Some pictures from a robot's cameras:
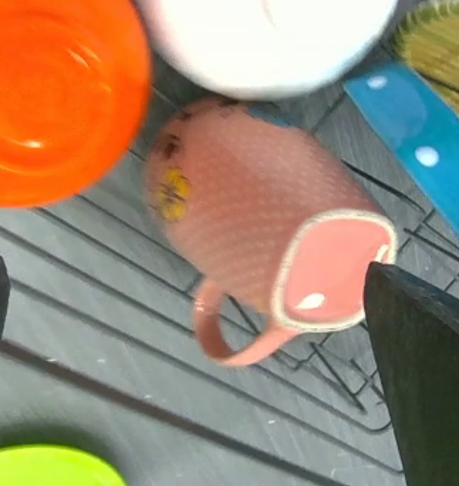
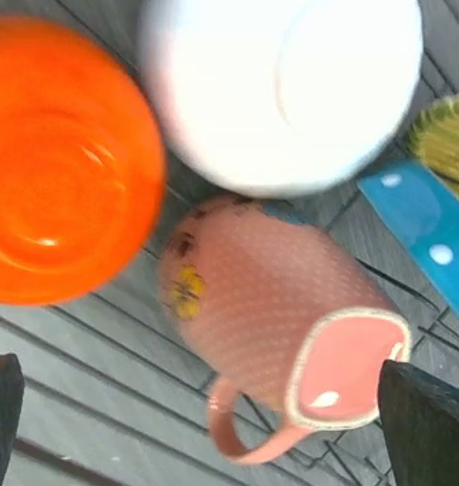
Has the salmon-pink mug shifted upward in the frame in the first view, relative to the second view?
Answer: yes
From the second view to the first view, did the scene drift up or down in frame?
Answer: up
